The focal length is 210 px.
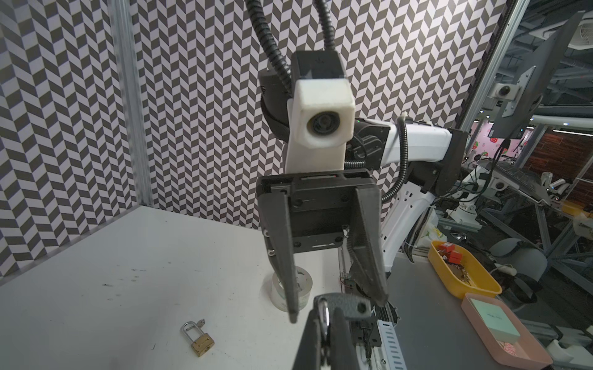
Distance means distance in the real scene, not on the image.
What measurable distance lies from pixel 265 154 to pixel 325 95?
0.636m

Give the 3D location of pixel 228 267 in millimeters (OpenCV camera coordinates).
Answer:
(-251, 167, 564)

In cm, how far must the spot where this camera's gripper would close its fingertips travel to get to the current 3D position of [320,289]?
51.5

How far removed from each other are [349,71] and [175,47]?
0.503 meters

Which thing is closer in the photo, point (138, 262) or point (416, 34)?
point (138, 262)

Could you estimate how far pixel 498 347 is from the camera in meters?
0.500

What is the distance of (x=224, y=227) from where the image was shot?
70.7cm

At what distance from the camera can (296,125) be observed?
0.426 ft

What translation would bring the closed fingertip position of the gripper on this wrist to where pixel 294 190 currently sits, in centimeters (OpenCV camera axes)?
(-1.9, -6.0, 7.1)

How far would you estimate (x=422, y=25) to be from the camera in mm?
574

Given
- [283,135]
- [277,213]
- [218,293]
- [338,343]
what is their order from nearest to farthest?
[338,343]
[277,213]
[283,135]
[218,293]

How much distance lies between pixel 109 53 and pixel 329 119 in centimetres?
77.4

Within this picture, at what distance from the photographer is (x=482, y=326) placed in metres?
0.557

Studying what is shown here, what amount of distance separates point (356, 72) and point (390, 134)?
1.424 ft

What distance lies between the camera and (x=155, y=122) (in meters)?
0.668

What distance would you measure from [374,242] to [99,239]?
2.448ft

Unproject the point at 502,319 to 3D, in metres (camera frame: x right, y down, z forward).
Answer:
(0.504, 0.302, 0.574)

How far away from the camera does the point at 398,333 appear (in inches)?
20.17

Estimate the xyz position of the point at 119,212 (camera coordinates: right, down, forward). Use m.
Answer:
(-0.650, 0.030, 0.669)

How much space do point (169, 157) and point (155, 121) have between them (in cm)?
11.1

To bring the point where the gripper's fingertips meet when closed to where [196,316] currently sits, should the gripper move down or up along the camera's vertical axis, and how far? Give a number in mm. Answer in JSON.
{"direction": "down", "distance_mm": 174}

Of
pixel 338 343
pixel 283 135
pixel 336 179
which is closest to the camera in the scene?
pixel 338 343

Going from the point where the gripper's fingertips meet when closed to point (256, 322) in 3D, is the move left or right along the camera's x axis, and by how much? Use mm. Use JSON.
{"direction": "left", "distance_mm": 140}

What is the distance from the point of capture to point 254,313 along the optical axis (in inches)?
18.59

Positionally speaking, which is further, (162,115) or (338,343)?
(162,115)

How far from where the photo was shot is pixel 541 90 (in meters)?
0.478

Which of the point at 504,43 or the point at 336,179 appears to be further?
the point at 504,43
